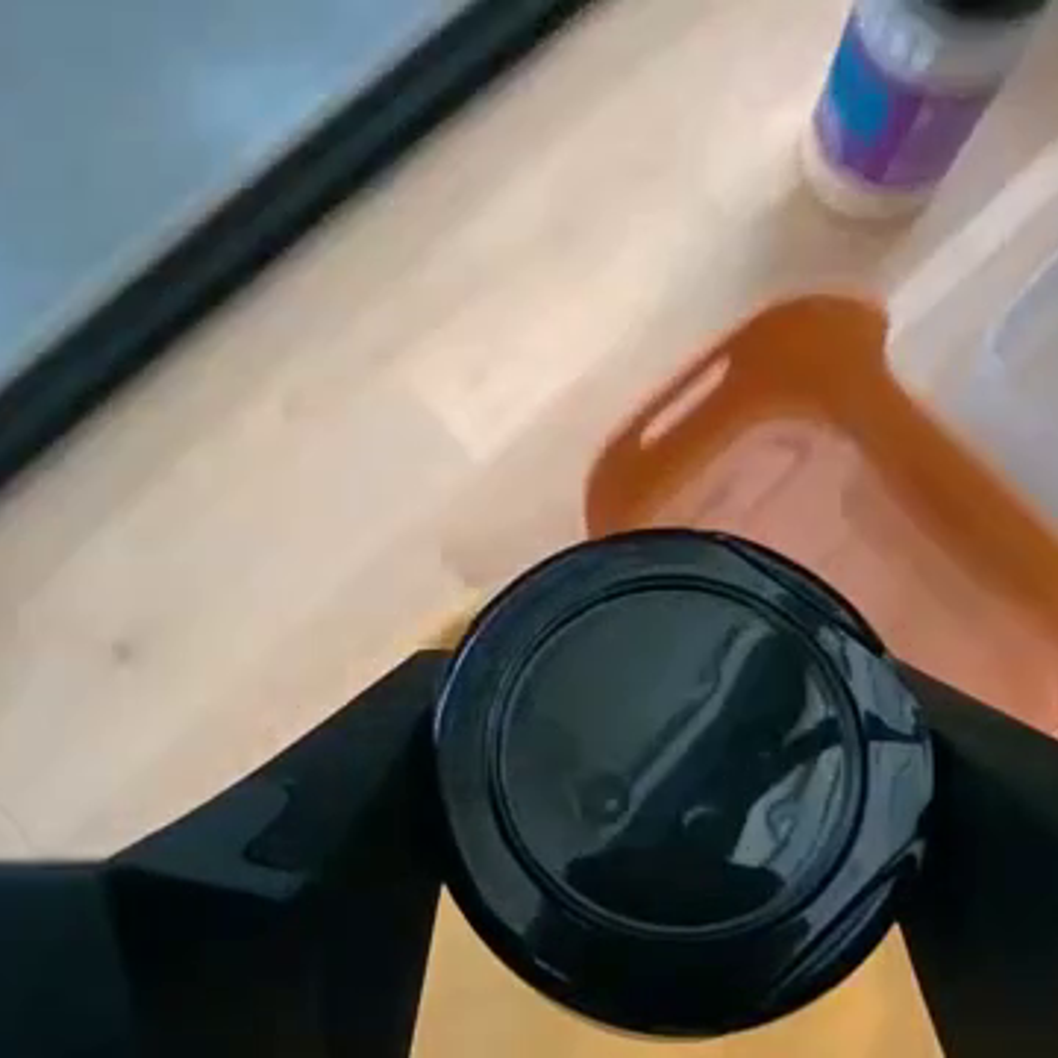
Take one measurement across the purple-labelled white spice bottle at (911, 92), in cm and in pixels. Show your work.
Actual span ≈ 4.4 cm
Edge pixels: (829, 58), (976, 120)
Apparent span = √((976 − 829)² + (120 − 58)²) = 160 px
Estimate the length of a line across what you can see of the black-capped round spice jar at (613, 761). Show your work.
Actual span ≈ 4.2 cm
Edge pixels: (434, 702), (906, 859)
Apparent span = √((906 − 434)² + (859 − 702)²) = 497 px
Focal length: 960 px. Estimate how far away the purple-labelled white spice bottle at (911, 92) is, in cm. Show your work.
Depth = focal length × actual span / apparent span = 960 × 4.4 / 160 = 26.4 cm
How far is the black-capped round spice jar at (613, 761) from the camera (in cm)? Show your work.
Depth = focal length × actual span / apparent span = 960 × 4.2 / 497 = 8.1 cm
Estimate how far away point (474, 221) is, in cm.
32.2
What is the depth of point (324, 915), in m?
0.06
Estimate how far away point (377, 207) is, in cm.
32.5
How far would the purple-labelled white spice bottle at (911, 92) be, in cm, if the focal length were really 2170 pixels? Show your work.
Depth = focal length × actual span / apparent span = 2170 × 4.4 / 160 = 59.7 cm
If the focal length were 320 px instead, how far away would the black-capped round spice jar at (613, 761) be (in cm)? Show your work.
Depth = focal length × actual span / apparent span = 320 × 4.2 / 497 = 2.7 cm
